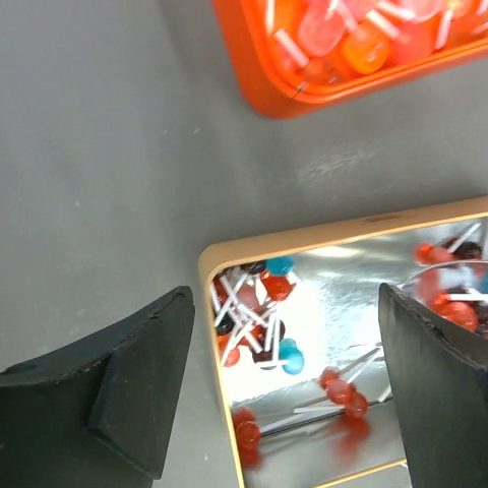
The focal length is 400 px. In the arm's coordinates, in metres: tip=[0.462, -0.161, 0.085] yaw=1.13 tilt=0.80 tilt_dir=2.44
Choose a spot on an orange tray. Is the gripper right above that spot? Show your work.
Orange tray: pixel (275, 92)
Spot straight below the gripper: (258, 272)
Gap right in the picture: about 0.000 m
Gap up in the picture: about 0.079 m
Picture right, in the arm's axes = (cos(yaw), sin(yaw)) = (cos(1.13), sin(1.13)) = (0.427, 0.904)
Picture up, in the arm's axes = (-sin(yaw), cos(yaw)) = (-0.904, 0.427)
Move = gap right * picture right + gap up * picture up = 0.000 * (0.427, 0.904) + 0.079 * (-0.904, 0.427) = (-0.071, 0.034) m
Goal = tip + move = (0.462, -0.161) + (-0.071, 0.034) = (0.391, -0.127) m
Length of the move = sqrt((-0.071)^2 + 0.034^2) = 0.079 m
Lined up (within 0.02 m)? 0.079 >= 0.02, so no
